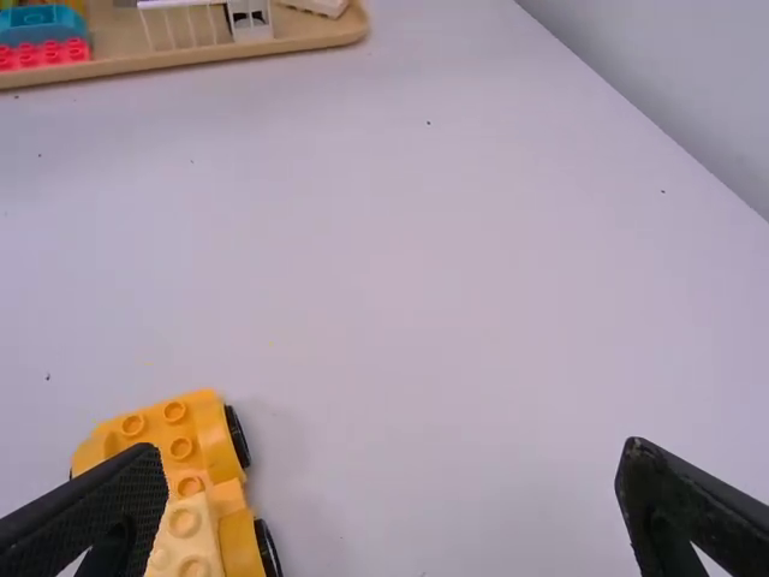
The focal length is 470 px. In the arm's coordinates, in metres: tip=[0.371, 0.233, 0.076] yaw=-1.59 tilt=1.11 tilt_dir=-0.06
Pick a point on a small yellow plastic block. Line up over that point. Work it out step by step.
Small yellow plastic block: at (185, 552)
Where the gripper would land: (366, 556)
Offset right in the picture ≈ -0.059 m
Offset up in the picture ≈ -0.005 m
Picture right, in the arm's axes = (cos(yaw), sin(yaw)) = (cos(-1.59), sin(-1.59)) = (-0.019, -1.000)
Picture up, in the arm's axes = (-sin(yaw), cos(yaw)) = (1.000, -0.019)
Move = offset right * picture right + offset up * picture up = -0.059 * (-0.019, -1.000) + (-0.005) * (1.000, -0.019) = (-0.004, 0.059) m
Goal = tip + move = (0.371, 0.233) + (-0.004, 0.059) = (0.367, 0.292) m
Length of the move = sqrt((-0.004)^2 + 0.059^2) = 0.059 m
Lined up to begin with (within 0.02 m)? 0.059 >= 0.02, so no
